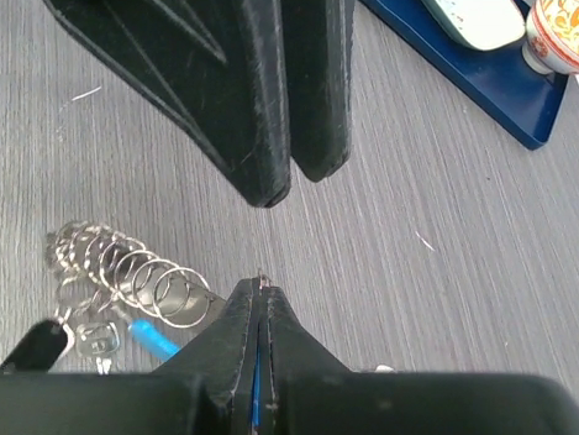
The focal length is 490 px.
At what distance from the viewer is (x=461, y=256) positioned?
0.430 meters

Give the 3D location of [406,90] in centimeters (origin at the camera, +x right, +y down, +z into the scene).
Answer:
(11.5, -12.4, 48.5)

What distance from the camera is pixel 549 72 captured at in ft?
1.962

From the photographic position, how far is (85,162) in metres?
0.316

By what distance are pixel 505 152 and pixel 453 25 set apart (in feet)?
0.469

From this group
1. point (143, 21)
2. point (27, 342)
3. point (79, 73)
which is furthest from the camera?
point (79, 73)

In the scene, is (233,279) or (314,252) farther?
(314,252)

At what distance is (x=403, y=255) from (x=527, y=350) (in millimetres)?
142

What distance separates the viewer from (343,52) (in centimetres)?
13.0

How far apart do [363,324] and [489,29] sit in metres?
0.379

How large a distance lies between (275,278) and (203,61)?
0.242m

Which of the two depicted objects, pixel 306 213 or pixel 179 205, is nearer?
pixel 179 205

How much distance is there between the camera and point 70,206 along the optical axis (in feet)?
0.988

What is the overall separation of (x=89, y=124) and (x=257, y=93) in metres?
0.256

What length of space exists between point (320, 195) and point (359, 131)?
0.084 meters

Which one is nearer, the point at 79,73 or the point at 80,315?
the point at 80,315

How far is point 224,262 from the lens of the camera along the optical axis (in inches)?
13.02

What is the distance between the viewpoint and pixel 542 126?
1.823 ft

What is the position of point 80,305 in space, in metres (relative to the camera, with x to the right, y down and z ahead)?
(-0.125, 0.053, 0.280)

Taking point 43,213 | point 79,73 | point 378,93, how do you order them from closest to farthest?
point 43,213 < point 79,73 < point 378,93

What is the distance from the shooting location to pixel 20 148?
302mm

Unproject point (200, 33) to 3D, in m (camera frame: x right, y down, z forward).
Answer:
(-0.020, -0.041, 0.110)

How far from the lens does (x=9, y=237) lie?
0.912ft
